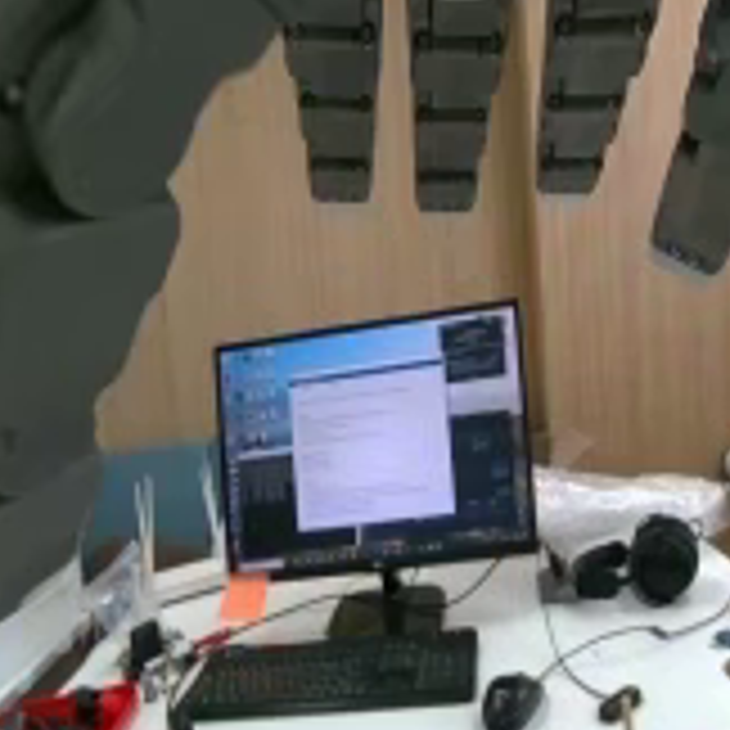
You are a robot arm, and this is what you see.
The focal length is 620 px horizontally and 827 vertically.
[INFO] Euclidean the monitor seen at (376,443)–the keyboard seen at (331,678) (inches): 12.0
[INFO] nearer the camera, the monitor seen at (376,443) or the keyboard seen at (331,678): keyboard
[INFO] pixel (51,588) camera range (inches): 49.8
[INFO] 3D distance between pixel (579,529) and pixel (168,619) (inches): 32.2
[INFO] distance camera to pixel (579,529) (inches): 42.2
[INFO] point-to-point distance pixel (119,628)–pixel (430,515) (inches): 22.9
[INFO] depth reading for pixel (119,628) (inches): 44.4
